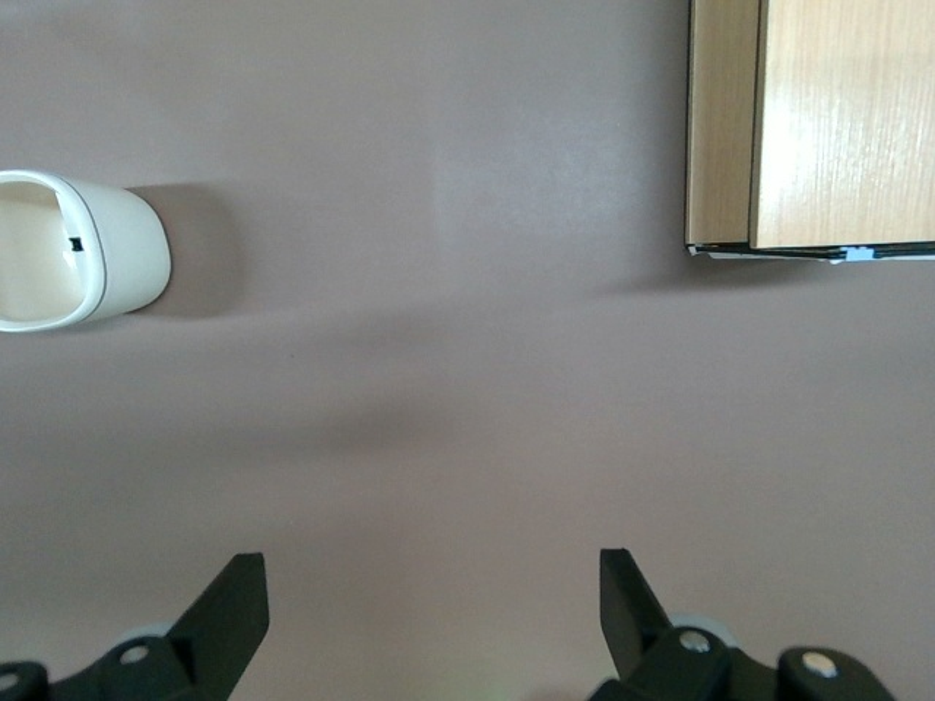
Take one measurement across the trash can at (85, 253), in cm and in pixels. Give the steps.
True size ≈ 11.6 cm
Edge pixels: (85, 183), (85, 320)
Size in pixels = 320 - 183 = 137 px
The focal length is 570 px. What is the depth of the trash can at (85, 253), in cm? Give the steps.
Distance from the camera = focal length * true size / size in pixels = 570 * 11.6 / 137 = 48.3 cm
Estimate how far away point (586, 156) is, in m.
0.561
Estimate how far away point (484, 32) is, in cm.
54.0
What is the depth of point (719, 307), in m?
0.588
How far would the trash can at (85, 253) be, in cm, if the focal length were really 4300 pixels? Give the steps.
Distance from the camera = focal length * true size / size in pixels = 4300 * 11.6 / 137 = 364.1 cm
